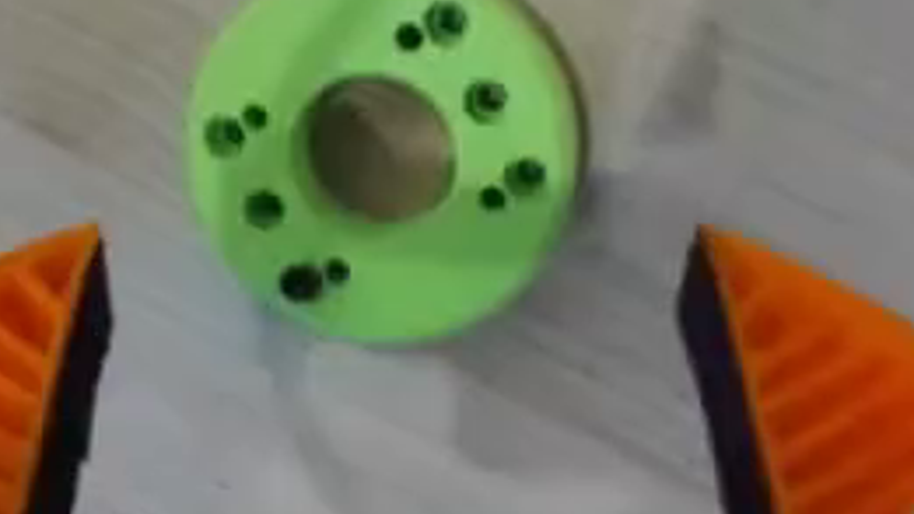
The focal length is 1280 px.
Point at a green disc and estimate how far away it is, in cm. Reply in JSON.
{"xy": [369, 22], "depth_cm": 28.0}
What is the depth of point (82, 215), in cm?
32.6
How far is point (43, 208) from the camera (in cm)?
32.8
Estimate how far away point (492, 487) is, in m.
0.319
